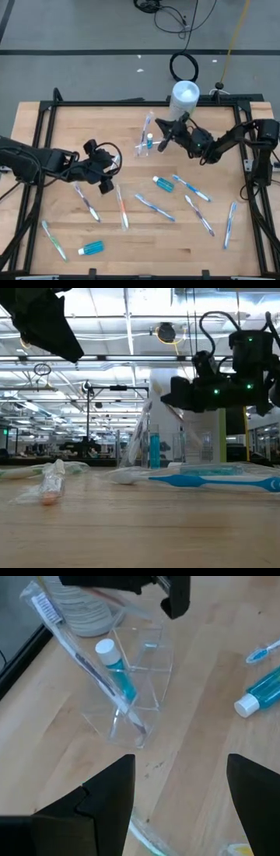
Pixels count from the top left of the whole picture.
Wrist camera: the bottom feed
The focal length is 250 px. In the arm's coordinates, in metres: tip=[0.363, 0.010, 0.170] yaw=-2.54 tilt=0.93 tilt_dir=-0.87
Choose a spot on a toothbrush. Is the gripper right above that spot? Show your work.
Toothbrush: at (81, 658)
Going straight down, the gripper lands at: (190, 829)
Error right in the picture ≈ -0.102 m
Error up in the picture ≈ 0.157 m
Picture right, in the arm's axes = (cos(yaw), sin(yaw)) = (cos(-2.54), sin(-2.54)) = (-0.824, -0.566)
Picture up, in the arm's axes = (-sin(yaw), cos(yaw)) = (0.566, -0.824)
Move = error right · picture right + error up · picture up = -0.102 · (-0.824, -0.566) + 0.157 · (0.566, -0.824) = (0.173, -0.072) m
Goal = tip + move = (0.363, 0.010) + (0.173, -0.072) = (0.536, -0.062) m
Length of the move = √(0.173² + (-0.072)²) = 0.187 m
Lined up (within 0.02 m)? 0.187 ≥ 0.02, so no
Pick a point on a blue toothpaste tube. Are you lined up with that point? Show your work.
Blue toothpaste tube: at (117, 675)
Going straight down, the gripper lands at: (190, 829)
Error right in the picture ≈ -0.073 m
Error up in the picture ≈ 0.165 m
Picture right, in the arm's axes = (cos(yaw), sin(yaw)) = (cos(-2.54), sin(-2.54)) = (-0.824, -0.566)
Picture up, in the arm's axes = (-sin(yaw), cos(yaw)) = (0.566, -0.824)
Move = error right · picture right + error up · picture up = -0.073 · (-0.824, -0.566) + 0.165 · (0.566, -0.824) = (0.154, -0.095) m
Goal = tip + move = (0.363, 0.010) + (0.154, -0.095) = (0.517, -0.085) m
Length of the move = √(0.154² + (-0.095)²) = 0.181 m
Lined up (within 0.02 m)? 0.181 ≥ 0.02, so no
